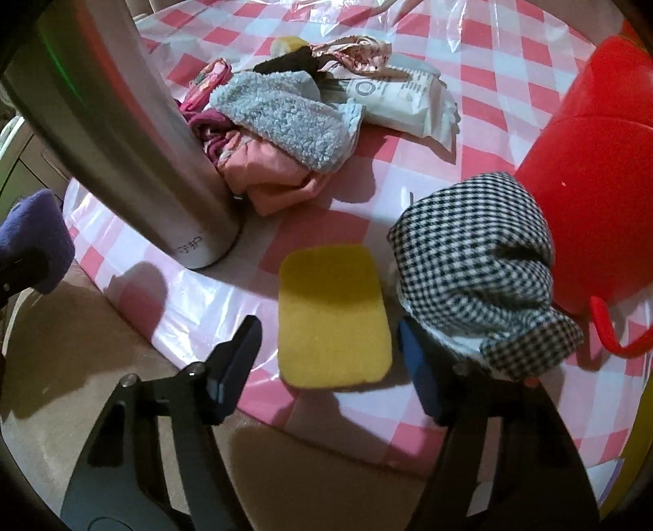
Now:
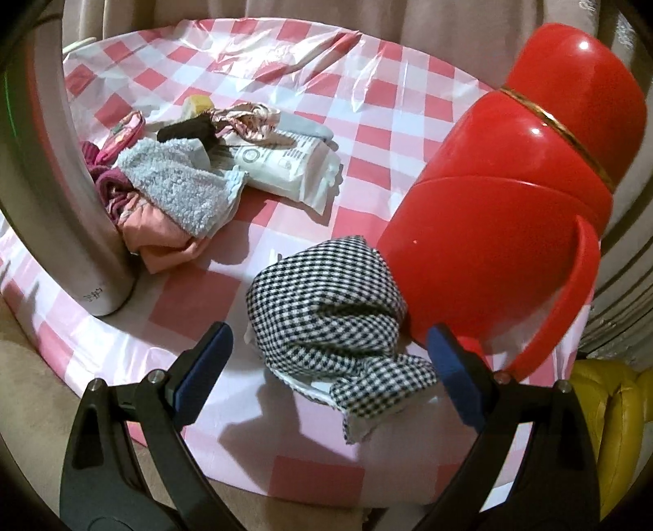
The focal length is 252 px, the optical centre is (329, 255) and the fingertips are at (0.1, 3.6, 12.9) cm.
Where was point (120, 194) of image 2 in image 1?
[216, 135]
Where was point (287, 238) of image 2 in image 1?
[416, 175]
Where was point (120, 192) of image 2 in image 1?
[216, 133]
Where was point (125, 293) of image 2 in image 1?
[228, 242]
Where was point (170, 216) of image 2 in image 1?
[285, 150]
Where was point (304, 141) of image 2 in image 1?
[418, 75]
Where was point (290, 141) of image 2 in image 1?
[404, 74]
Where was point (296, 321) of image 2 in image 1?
[469, 263]
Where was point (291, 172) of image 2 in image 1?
[414, 105]
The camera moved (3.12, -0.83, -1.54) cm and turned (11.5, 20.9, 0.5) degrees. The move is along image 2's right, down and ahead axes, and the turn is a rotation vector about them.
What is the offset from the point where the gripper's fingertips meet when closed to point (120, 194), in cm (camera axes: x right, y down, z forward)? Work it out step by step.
Match in image 1: (216, 135)
Lens distortion: too large to triangulate
Estimated depth ~ 13.9 cm
Right of the camera ~ -16.1 cm
Down from the camera ~ -4.6 cm
Offset = (right, down, depth) - fingertips = (-16.1, -4.6, 13.9) - (0.1, 3.6, 12.9) = (-16.2, -8.2, 1.0) cm
Between the fingers? no
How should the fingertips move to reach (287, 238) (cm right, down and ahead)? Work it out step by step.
Match in image 1: (416, 175)
Lens distortion: too large to triangulate
Estimated depth ~ 20.6 cm
Right of the camera = (x - centre x) * depth / focal length = (287 - 329) * 20.6 / 252 = -3.4 cm
Down from the camera = (y - centre y) * depth / focal length = (238 - 255) * 20.6 / 252 = -1.4 cm
Offset = (right, down, depth) - fingertips = (-3.4, -1.4, 20.6) - (0.1, 3.6, 12.9) = (-3.5, -5.0, 7.7) cm
Between the fingers? no
